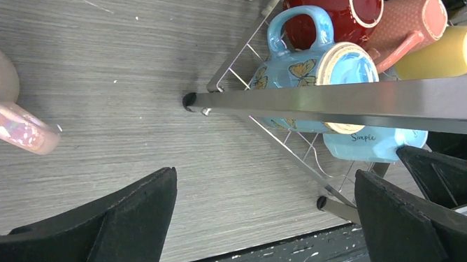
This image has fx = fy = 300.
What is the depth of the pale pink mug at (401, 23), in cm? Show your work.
True span ≈ 7.2 cm
Edges: (388, 0), (417, 49)
Apparent span = √((417 − 388)² + (49 − 0)²) = 57 px
Distance = focal length × true span / apparent span = 300 × 7.2 / 57 = 37.9 cm
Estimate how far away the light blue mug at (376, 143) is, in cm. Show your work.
True span ≈ 12.1 cm
Edges: (323, 141), (421, 146)
Apparent span = √((421 − 323)² + (146 − 141)²) = 98 px
Distance = focal length × true span / apparent span = 300 × 12.1 / 98 = 37.0 cm
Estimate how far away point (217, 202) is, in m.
0.389
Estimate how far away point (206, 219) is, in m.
0.383
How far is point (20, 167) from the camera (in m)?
0.282
